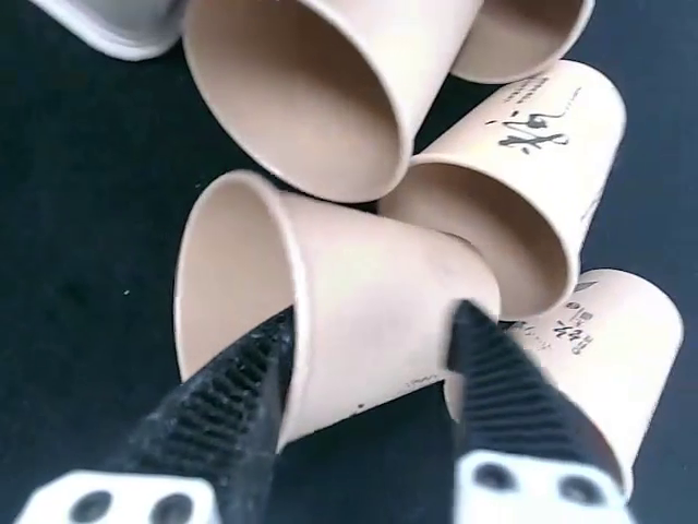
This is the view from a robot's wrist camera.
**Estimate the camera's range to point (393, 461).**
About 8.3 inches.

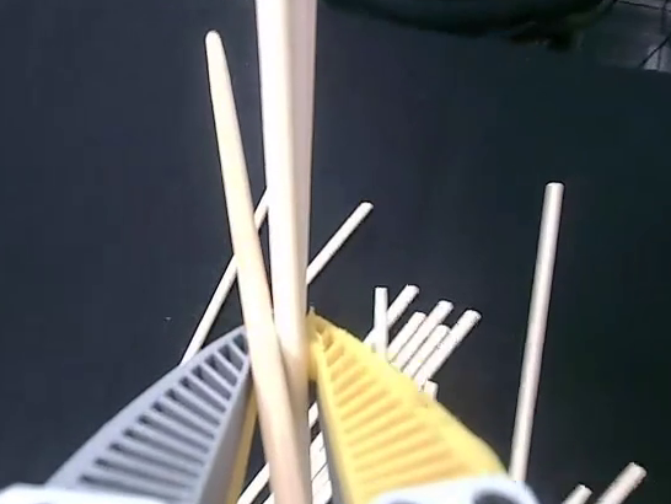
**Estimate the camera's range to point (112, 44).**
About 14.5 inches.

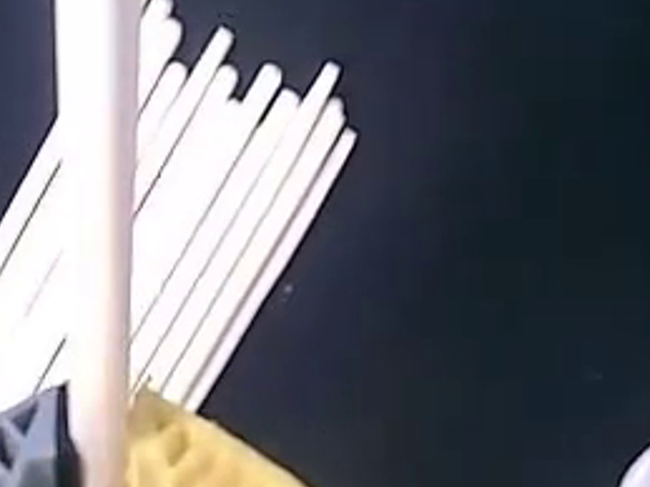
**Estimate the camera's range to point (144, 370).**
About 10.9 inches.

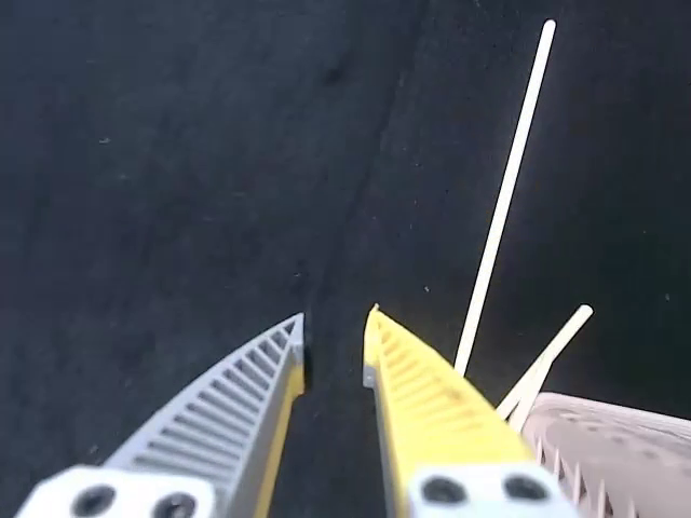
**Estimate the camera's range to point (119, 315).**
About 9.2 inches.

